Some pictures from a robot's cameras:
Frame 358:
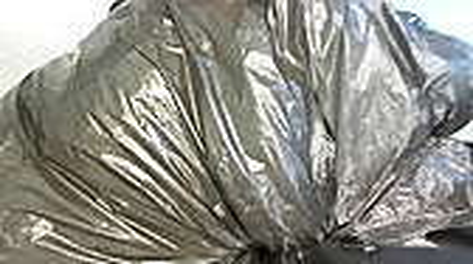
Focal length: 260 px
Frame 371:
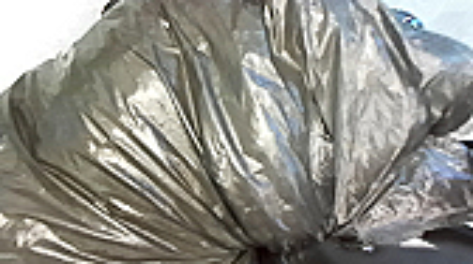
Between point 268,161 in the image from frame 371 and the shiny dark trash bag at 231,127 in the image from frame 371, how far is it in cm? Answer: Approx. 2.3 cm
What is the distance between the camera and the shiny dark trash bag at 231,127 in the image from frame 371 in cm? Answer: Approx. 12.0 cm
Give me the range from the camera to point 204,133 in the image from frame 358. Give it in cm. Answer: Approx. 12.3 cm
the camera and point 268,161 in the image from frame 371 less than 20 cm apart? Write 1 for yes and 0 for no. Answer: 1
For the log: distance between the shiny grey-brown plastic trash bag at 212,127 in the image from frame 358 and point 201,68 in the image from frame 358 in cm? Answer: Approx. 3.0 cm
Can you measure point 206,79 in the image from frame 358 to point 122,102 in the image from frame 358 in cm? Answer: Approx. 4.3 cm
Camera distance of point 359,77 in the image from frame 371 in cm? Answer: Approx. 12.3 cm
